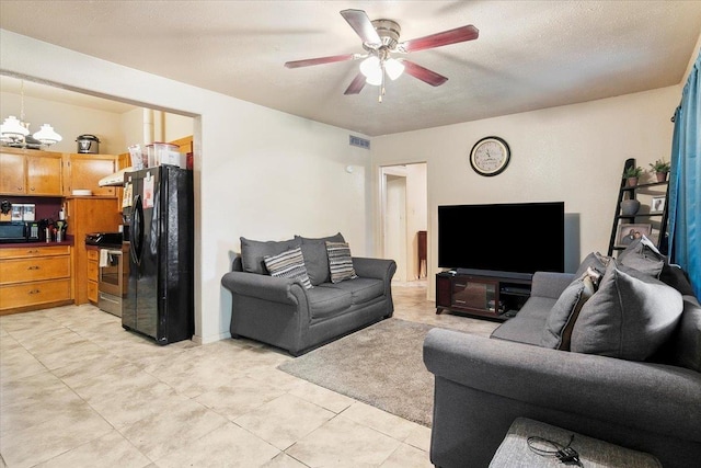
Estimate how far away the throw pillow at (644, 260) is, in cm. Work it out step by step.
Endpoints: (618, 255), (661, 273)
True size ≈ 28.8 cm
Size in pixels = sqrt((661 - 618)^2 + (273 - 255)^2) = 47 px
Focal length ≈ 360 px
Distance from the camera = focal length * true size / size in pixels = 360 * 28.8 / 47 = 220.6 cm
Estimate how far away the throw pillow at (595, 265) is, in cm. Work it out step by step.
Endpoints: (575, 277), (611, 258)
True size ≈ 31.5 cm
Size in pixels = sqrt((611 - 575)^2 + (277 - 258)^2) = 41 px
Distance from the camera = focal length * true size / size in pixels = 360 * 31.5 / 41 = 276.6 cm
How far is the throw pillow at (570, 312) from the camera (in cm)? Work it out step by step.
Endpoints: (587, 267), (551, 348)
True size ≈ 41.1 cm
Size in pixels = sqrt((587 - 551)^2 + (348 - 267)^2) = 89 px
Distance from the camera = focal length * true size / size in pixels = 360 * 41.1 / 89 = 166.2 cm
